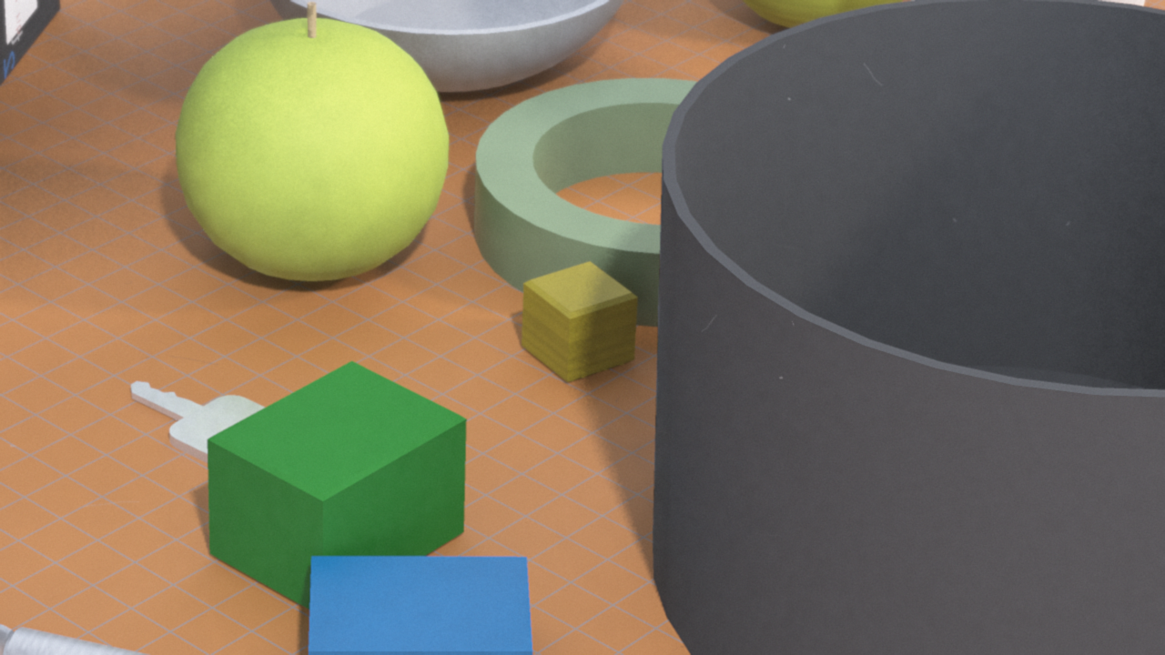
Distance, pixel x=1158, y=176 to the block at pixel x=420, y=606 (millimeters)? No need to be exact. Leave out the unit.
242
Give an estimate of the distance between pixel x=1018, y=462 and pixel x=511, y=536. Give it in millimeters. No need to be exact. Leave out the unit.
180
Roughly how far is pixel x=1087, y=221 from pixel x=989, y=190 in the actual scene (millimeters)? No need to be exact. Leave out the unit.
28
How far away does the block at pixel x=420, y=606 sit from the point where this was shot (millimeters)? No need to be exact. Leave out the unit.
831
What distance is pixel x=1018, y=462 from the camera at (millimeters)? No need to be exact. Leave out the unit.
758
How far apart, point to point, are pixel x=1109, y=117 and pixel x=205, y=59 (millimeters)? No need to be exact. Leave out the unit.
328
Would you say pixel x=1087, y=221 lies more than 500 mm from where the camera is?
Yes.
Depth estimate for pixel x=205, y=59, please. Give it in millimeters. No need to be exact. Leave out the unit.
1123
